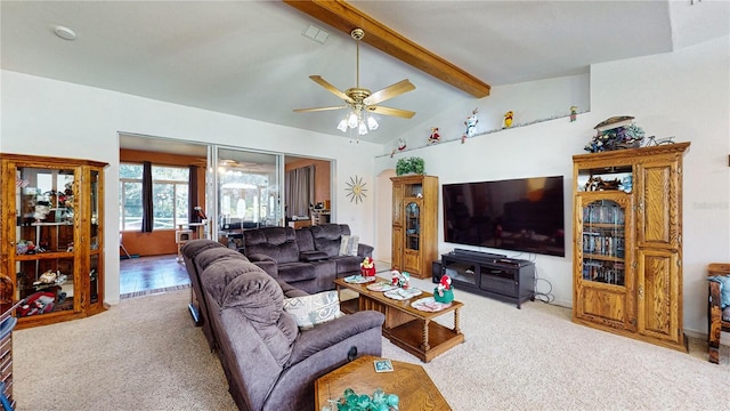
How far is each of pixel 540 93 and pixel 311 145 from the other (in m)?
4.06

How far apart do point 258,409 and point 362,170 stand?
18.1 ft

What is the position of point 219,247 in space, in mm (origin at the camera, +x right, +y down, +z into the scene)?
(-1235, 354, 2408)

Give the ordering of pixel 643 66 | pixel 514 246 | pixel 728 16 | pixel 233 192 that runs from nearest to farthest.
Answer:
pixel 728 16 → pixel 643 66 → pixel 514 246 → pixel 233 192

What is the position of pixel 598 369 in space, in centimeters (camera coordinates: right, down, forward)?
(194, 136, 236)

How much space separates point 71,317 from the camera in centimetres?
333

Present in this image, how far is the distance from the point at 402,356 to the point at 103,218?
160 inches

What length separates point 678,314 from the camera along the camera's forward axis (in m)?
2.67

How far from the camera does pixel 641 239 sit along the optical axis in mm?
2883

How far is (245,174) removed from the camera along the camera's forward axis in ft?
17.2

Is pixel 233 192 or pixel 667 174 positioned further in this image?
pixel 233 192

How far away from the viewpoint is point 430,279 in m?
5.21

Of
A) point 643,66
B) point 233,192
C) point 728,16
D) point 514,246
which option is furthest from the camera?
point 233,192

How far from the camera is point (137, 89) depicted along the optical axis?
383 centimetres

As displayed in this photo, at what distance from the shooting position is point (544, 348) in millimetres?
2686

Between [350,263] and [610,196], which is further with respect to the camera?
[350,263]

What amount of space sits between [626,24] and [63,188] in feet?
21.1

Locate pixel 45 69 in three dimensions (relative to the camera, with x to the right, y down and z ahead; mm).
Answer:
(-3672, -1564, 3254)

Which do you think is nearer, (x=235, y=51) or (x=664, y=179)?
(x=664, y=179)

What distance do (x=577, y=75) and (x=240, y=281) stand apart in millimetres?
4837

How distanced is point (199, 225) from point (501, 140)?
665 centimetres

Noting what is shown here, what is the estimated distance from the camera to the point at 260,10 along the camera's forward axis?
282 centimetres

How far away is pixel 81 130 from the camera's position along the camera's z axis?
3.65 meters
